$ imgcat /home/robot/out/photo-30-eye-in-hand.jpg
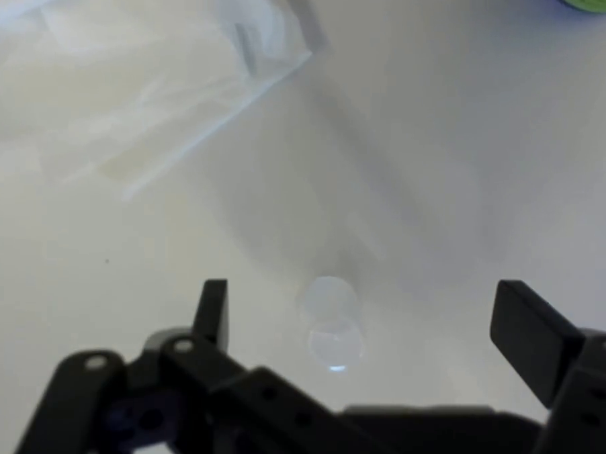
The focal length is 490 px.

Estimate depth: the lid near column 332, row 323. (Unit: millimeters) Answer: Approx. 199 mm.
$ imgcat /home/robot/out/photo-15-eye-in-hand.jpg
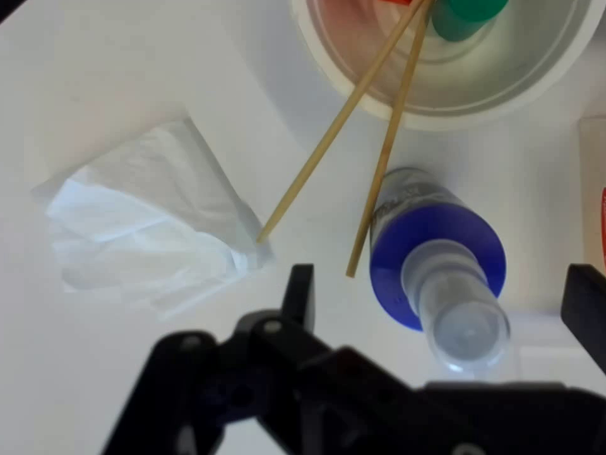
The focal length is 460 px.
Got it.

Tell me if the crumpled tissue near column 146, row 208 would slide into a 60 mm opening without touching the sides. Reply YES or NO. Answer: NO.
